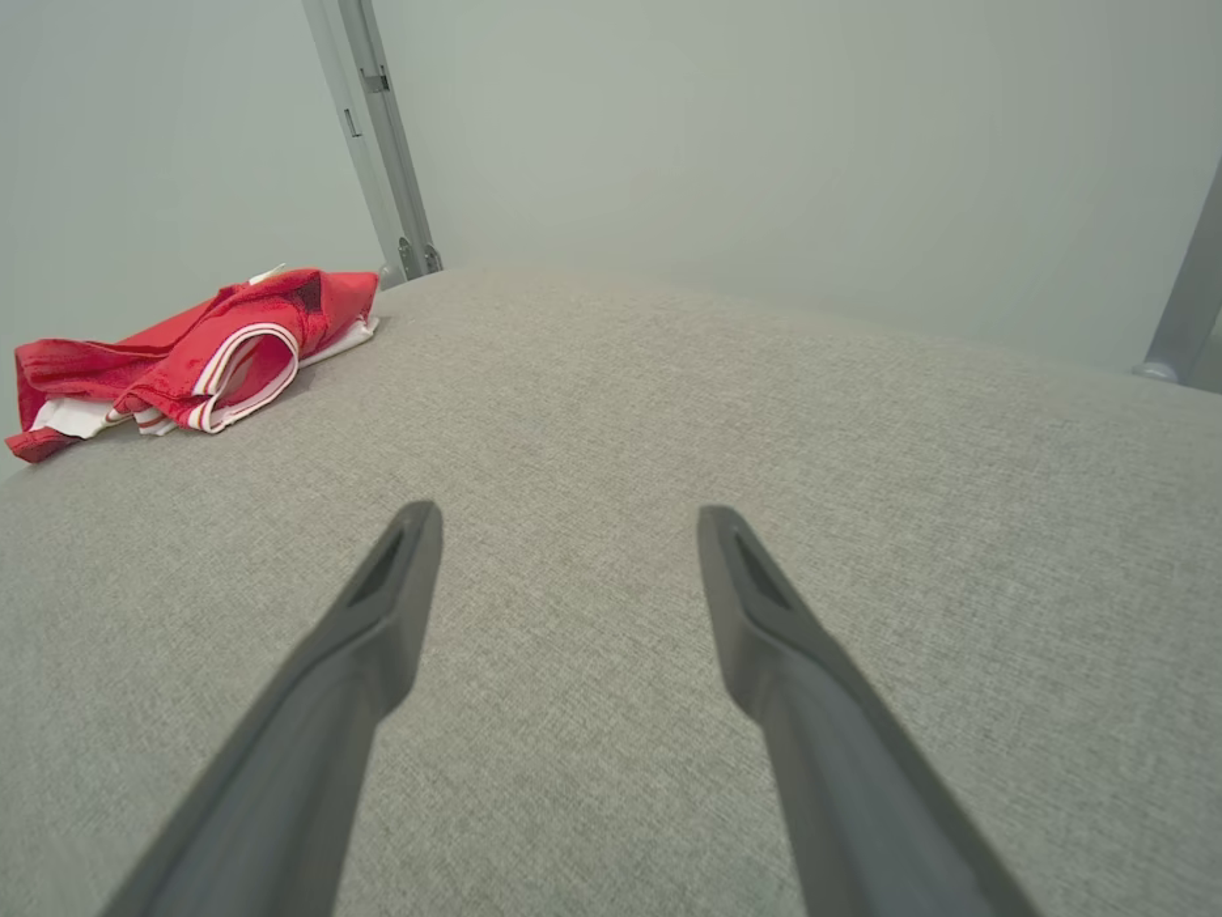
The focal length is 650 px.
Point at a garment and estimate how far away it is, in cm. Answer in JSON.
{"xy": [192, 352], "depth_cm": 40.1}
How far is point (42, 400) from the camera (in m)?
0.46
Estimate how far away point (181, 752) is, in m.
0.22
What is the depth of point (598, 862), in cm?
16.3
